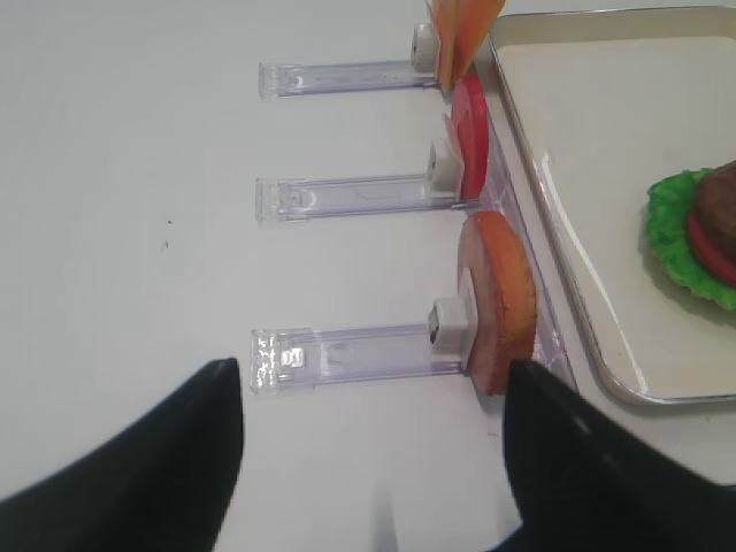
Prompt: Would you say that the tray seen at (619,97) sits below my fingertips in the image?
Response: no

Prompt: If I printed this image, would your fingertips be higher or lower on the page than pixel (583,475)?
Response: higher

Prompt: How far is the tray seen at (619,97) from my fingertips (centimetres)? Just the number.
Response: 44.1

